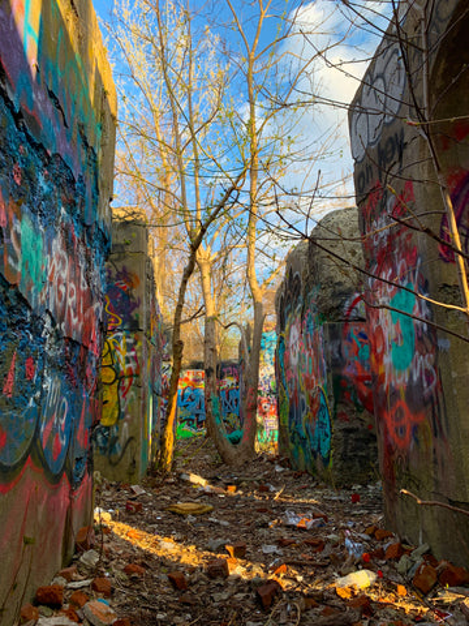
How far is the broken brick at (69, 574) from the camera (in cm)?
238.3
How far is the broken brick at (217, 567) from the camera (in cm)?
279.9
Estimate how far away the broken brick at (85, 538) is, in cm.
285.1
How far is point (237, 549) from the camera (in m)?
3.234
